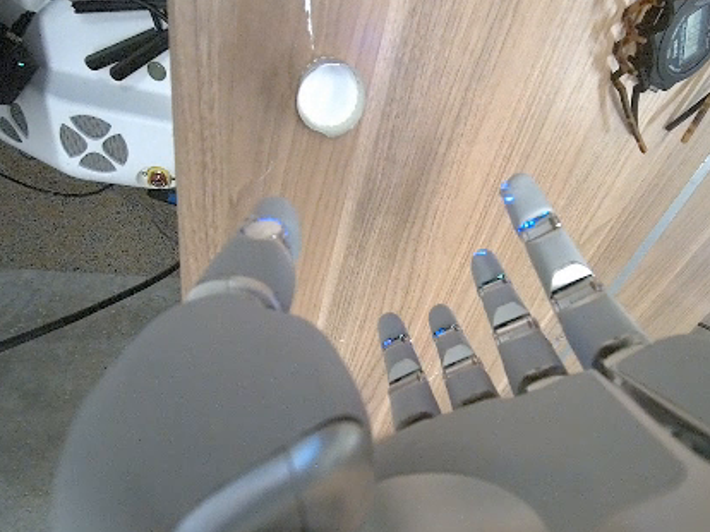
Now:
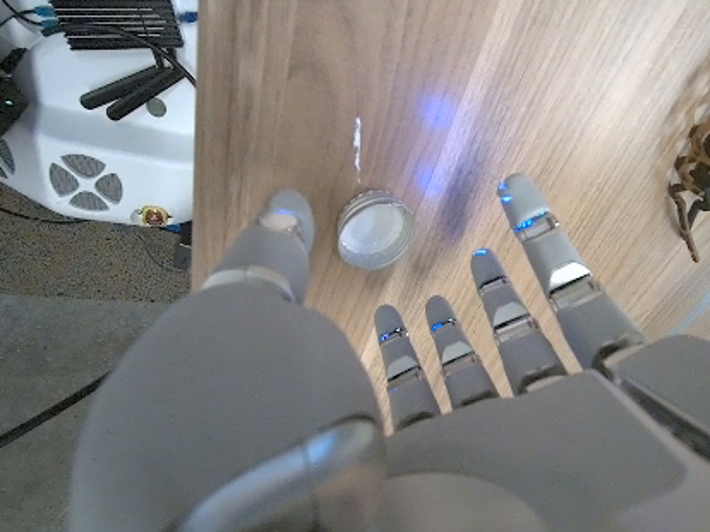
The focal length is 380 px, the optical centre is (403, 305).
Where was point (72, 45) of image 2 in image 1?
[76, 8]
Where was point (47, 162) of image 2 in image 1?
[57, 123]
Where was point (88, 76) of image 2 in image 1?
[92, 38]
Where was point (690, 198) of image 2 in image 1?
[629, 81]
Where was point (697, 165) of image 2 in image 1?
[631, 46]
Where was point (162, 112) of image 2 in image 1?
[161, 76]
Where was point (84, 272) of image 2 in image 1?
[97, 246]
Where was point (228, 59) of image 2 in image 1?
out of view
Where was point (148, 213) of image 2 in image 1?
[152, 174]
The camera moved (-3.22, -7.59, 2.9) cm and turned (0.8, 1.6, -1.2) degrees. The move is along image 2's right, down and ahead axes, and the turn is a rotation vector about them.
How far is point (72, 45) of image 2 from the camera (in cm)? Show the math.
In image 1: (76, 8)
Lens distortion: small, but non-square pixels can throw off triangulation
Depth by eye ≈ 52.1 cm
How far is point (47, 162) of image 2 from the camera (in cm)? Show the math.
In image 1: (57, 123)
Lens distortion: small, but non-square pixels can throw off triangulation
Depth by eye ≈ 58.1 cm
